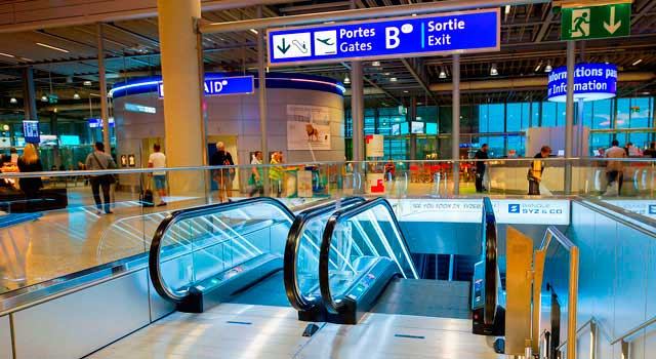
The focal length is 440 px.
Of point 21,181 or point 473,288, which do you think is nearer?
point 21,181

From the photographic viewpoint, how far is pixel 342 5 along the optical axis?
12.2 meters

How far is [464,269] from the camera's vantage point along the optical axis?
52.3ft

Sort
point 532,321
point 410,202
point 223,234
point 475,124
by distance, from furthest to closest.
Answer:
point 475,124 > point 410,202 > point 223,234 > point 532,321

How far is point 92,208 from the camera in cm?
463

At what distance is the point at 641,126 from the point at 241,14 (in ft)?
76.4

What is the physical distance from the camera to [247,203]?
5.38 m

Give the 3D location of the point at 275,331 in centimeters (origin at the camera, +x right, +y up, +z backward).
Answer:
(-44, -127, -371)

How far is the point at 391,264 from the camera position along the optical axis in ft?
20.0

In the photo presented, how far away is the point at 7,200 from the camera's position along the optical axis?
3867 mm

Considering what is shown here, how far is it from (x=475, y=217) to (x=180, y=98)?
7289 millimetres

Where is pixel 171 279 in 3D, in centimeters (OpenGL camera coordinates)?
(-154, -98, -437)

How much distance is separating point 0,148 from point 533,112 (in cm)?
2895

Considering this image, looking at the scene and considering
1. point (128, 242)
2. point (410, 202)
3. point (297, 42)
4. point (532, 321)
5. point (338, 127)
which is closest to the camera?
point (532, 321)

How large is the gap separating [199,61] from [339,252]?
4017mm

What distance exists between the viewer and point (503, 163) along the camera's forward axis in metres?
10.3

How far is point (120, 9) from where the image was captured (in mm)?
10594

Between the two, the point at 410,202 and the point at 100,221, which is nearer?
the point at 100,221

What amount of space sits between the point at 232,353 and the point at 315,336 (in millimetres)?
669

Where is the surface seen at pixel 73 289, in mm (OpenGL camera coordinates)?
(-1877, -812, -3273)

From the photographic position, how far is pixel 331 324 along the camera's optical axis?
394 centimetres

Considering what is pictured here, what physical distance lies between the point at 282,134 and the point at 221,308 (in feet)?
36.9

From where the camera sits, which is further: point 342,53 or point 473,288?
point 342,53
